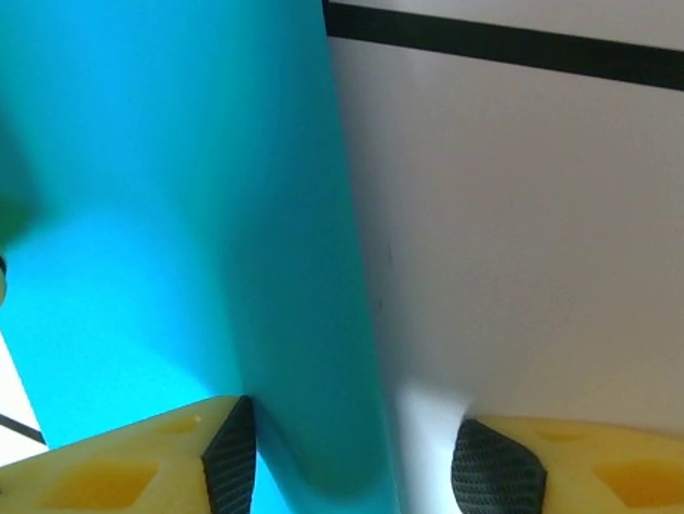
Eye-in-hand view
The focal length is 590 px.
The teal sheet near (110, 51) closer than 4.1 centimeters to the fingertips? (yes/no)
Answer: no
